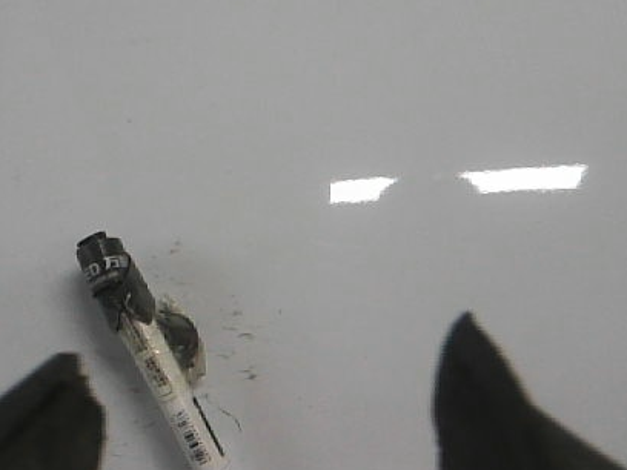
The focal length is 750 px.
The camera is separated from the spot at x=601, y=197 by 343 mm.
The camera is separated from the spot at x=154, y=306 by 317 mm.
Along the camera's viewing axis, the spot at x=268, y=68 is 337 mm out.
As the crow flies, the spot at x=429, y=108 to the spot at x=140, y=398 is 184 mm.
